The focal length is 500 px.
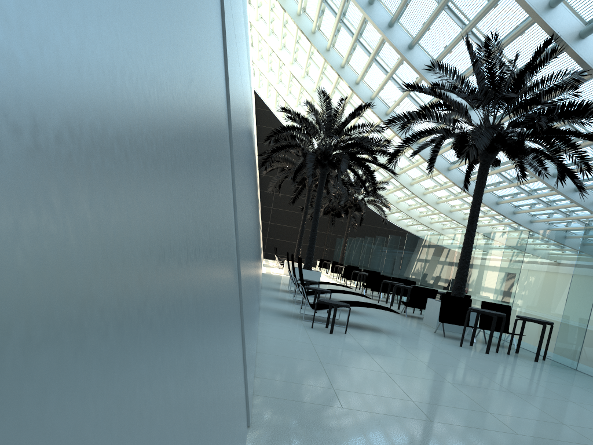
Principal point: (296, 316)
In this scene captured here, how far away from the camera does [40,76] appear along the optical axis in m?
0.46

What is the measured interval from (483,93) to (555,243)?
11.4 feet

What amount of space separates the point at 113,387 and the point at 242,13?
10.1m

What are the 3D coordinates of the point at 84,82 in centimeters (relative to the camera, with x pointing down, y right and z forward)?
(-26, -24, 57)

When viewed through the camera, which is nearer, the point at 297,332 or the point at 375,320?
the point at 297,332

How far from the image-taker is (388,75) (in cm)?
1959

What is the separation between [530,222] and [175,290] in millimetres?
26093

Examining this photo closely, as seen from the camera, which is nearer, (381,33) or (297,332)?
(297,332)

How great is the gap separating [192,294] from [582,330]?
31.7ft

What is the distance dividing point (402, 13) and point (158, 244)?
60.7ft

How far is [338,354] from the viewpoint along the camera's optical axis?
683 centimetres

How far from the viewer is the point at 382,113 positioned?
2295 cm

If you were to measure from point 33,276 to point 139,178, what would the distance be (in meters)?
0.43

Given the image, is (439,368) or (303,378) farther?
(439,368)

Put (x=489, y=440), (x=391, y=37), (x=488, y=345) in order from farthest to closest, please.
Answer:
(x=391, y=37)
(x=488, y=345)
(x=489, y=440)

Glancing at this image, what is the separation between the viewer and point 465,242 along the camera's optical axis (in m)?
12.3

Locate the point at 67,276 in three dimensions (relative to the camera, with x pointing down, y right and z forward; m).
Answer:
(-0.04, -0.22, 0.49)

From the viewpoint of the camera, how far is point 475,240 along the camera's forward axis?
14629 mm

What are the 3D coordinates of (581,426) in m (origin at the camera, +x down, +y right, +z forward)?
(1.15, 2.99, 5.29)

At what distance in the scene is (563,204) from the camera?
65.7 ft

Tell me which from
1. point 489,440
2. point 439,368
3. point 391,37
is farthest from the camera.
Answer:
point 391,37

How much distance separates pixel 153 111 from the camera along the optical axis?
3.08 ft

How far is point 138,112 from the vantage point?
819mm
